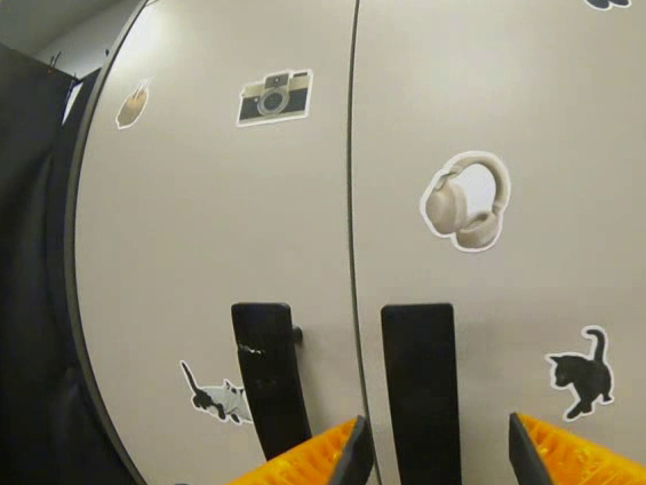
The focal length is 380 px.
Between the spot at pixel (201, 464) and the spot at pixel (432, 332), the one lying at greater depth is the spot at pixel (201, 464).
Seen from the camera, the spot at pixel (409, 26) lies at a depth of 0.193 meters.
Comparing the spot at pixel (477, 130) and the spot at pixel (447, 413), the more distant object is the spot at pixel (477, 130).
The camera sees the spot at pixel (456, 279) at a depth of 0.172 meters.
Between the spot at pixel (389, 217) and the spot at pixel (201, 464), the distance is 0.249 meters.
